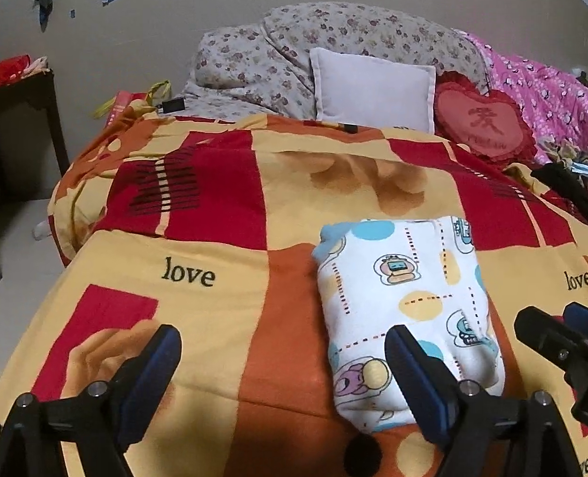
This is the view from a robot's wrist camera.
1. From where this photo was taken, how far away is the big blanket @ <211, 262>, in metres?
0.277 metres
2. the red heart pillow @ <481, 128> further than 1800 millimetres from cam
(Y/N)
N
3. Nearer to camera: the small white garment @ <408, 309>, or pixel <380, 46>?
the small white garment @ <408, 309>
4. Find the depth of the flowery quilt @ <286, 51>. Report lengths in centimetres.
78.6 centimetres
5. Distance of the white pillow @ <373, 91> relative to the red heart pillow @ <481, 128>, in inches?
14.6 inches
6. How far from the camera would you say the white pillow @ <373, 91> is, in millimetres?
728 millimetres
